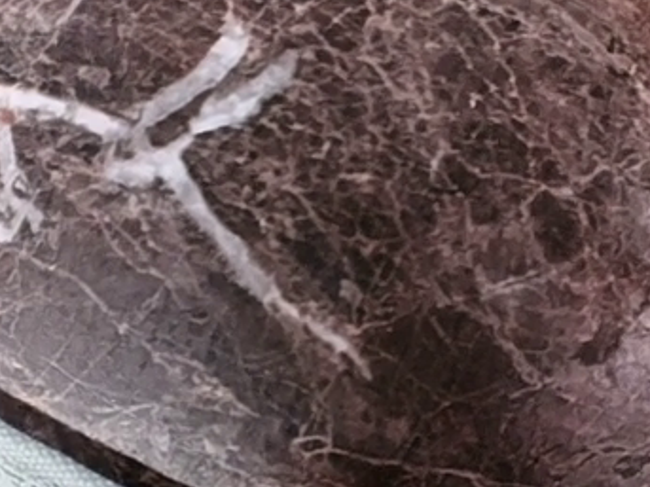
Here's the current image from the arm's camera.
How far into the scene is pixel (x=599, y=148), counting from the camera (inches)?
3.7

From the camera, how far is pixel (x=427, y=444) (inches)?
3.9

Looking at this photo, what's the depth of pixel (x=306, y=14) (inches)?
3.8

I want to know how far pixel (x=129, y=203) is from the camera. Measure in inches.
3.9

Is pixel (x=340, y=353) at less than 2 inches from the camera?
No.

camera to pixel (x=23, y=300) distance pls
Measure in inches.
4.0

